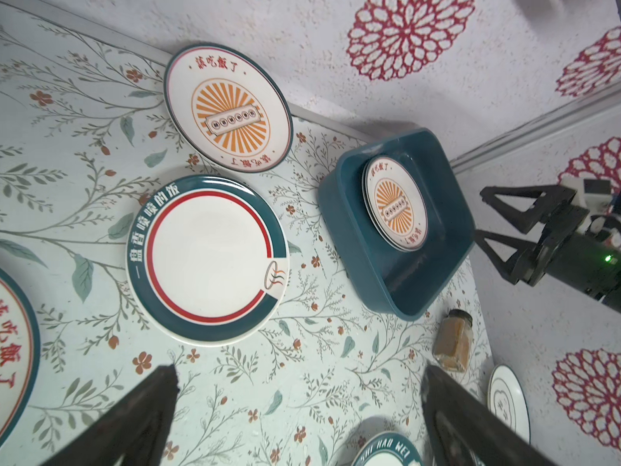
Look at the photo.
Operator: Depth estimate for pixel x=476, y=259, please. In millimeters, please. Format: JSON
Robot: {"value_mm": 733}
Operator: Which is the far one, pixel x=347, y=407 or pixel x=597, y=343? Format: JSON
Robot: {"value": "pixel x=597, y=343"}
Operator: Which is closer to the camera if you compare pixel x=211, y=133 and pixel x=332, y=51? Format: JSON
Robot: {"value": "pixel x=211, y=133"}
